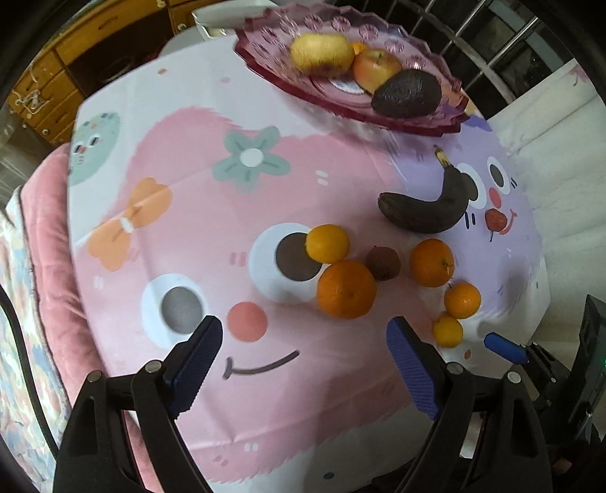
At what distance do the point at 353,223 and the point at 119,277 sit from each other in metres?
0.228

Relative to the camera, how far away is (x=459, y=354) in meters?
0.209

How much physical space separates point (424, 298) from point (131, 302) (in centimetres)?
28.2

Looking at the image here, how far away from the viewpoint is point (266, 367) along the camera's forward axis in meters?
0.181

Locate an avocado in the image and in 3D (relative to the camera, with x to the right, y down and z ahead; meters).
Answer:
(407, 93), at (0.103, -0.159, 0.168)

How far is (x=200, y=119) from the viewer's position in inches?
7.93

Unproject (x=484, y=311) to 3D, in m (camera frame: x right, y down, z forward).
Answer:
(0.229, 0.068, 0.221)

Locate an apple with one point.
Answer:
(377, 68)

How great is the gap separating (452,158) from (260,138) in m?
0.246

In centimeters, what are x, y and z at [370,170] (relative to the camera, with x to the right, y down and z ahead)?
(7.0, -8.8, 21.9)

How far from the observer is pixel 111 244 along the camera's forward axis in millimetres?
172

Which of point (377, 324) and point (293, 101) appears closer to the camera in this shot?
point (377, 324)

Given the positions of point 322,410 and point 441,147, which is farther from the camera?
point 441,147

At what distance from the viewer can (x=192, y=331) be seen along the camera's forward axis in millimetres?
176

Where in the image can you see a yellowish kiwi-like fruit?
(322, 53)

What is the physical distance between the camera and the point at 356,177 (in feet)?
0.707

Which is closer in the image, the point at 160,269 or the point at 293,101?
the point at 160,269

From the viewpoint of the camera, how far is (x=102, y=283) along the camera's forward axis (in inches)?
6.53

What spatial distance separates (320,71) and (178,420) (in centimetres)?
39.4

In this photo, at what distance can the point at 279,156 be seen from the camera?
20.7cm
